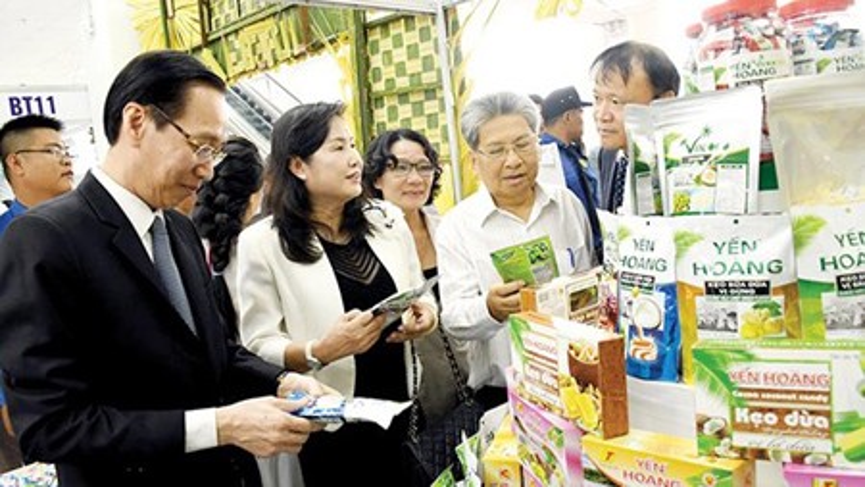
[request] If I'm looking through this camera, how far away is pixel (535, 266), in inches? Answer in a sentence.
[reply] Pixel (535, 266) lies at roughly 79.5 in from the camera.
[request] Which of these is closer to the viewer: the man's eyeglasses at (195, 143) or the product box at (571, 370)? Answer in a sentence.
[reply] Depth-wise, of the man's eyeglasses at (195, 143) and the product box at (571, 370), the nearer is the product box.
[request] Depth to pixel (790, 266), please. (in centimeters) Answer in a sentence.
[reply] Along the camera's viewing axis, pixel (790, 266) is 135.3 cm out.
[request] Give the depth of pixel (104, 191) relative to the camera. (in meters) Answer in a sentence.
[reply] The camera sees pixel (104, 191) at a depth of 1.857 m.
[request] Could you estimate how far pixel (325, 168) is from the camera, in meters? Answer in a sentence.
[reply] Pixel (325, 168) appears at a camera distance of 2.457 m.
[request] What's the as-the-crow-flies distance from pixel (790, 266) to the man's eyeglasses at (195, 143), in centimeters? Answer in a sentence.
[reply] The estimated distance from the man's eyeglasses at (195, 143) to pixel (790, 266) is 110.9 cm.
